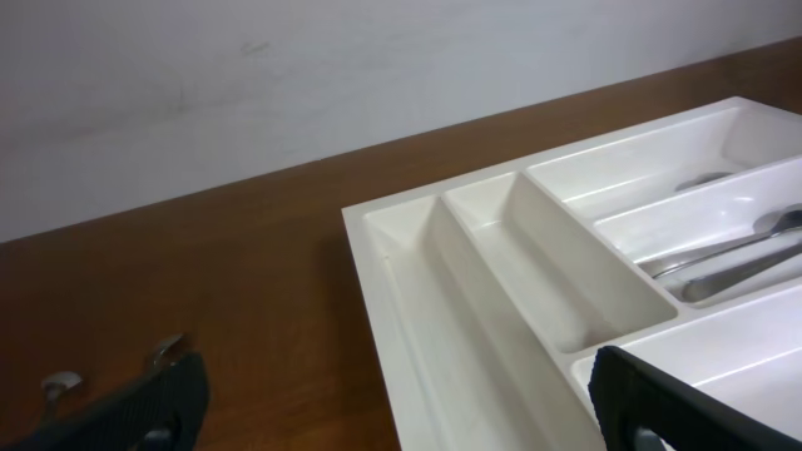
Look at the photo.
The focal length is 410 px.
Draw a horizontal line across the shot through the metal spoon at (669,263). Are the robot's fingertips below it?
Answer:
Yes.
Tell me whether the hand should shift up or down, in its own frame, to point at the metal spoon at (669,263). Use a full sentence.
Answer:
In the end effector's frame, pointing straight at the metal spoon at (669,263) requires the gripper to move down.
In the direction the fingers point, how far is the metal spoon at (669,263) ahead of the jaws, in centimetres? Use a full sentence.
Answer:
Along the tool axis, the metal spoon at (669,263) sits beyond the tool tip by 20.2 cm.
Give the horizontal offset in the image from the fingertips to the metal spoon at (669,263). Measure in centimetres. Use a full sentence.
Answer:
The TCP must translate sideways to align with the metal spoon at (669,263), by 21.1 cm right.
